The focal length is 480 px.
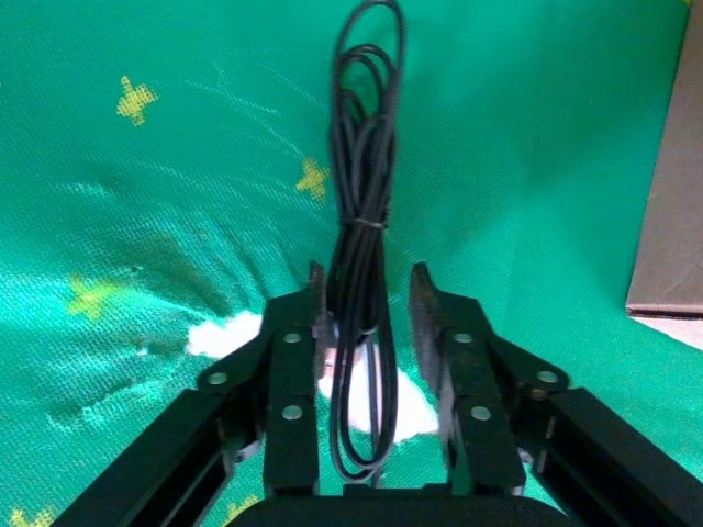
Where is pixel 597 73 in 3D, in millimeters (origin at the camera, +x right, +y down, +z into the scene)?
(121, -94, 239)

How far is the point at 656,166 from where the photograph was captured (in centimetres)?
25.2

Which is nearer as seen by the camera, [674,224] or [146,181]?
[146,181]

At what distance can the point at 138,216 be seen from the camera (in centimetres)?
16.2

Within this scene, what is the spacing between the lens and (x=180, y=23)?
0.170 metres

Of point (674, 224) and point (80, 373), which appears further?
point (674, 224)

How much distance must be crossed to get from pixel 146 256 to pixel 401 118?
11.5 centimetres

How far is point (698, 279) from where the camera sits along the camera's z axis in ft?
0.699

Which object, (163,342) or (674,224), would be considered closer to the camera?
(163,342)

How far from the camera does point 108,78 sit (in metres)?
0.162

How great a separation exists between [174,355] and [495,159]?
159 millimetres

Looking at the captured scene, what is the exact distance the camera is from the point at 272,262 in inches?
7.05

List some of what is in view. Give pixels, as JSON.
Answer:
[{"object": "thin mouse cable", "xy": [363, 165]}]

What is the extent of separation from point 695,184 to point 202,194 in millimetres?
223

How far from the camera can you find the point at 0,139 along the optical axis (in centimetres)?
15.1

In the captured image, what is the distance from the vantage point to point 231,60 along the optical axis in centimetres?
17.6

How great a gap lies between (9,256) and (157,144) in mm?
60

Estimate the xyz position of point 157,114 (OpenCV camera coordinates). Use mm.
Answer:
(-69, -53, 167)
